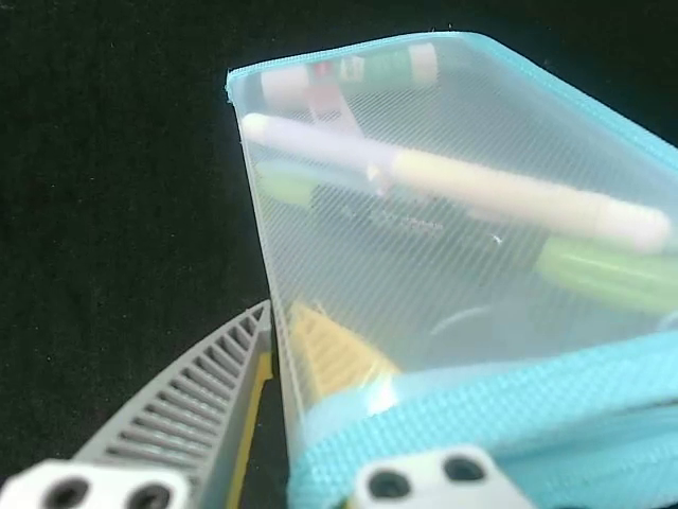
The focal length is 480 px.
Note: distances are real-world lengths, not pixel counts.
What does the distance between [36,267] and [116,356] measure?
2.16 inches

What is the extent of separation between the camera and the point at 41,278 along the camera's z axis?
8.80 inches

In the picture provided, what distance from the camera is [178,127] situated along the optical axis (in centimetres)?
22.3

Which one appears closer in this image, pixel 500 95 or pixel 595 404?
pixel 595 404

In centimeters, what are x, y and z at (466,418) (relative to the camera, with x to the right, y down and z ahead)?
(2.4, 2.9, 8.3)

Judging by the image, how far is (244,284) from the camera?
22.6 cm

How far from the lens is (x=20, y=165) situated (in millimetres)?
222

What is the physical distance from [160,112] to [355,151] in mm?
92

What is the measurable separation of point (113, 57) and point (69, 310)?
0.12m

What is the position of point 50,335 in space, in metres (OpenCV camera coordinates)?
(-0.128, 0.041, 0.225)

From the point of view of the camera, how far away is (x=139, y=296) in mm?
226

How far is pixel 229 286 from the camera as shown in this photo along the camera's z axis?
0.741ft

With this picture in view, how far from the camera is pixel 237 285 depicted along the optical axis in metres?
0.23

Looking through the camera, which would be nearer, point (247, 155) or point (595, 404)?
point (595, 404)

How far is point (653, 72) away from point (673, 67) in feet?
0.03

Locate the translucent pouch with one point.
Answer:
(445, 244)

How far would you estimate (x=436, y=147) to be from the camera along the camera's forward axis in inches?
7.98
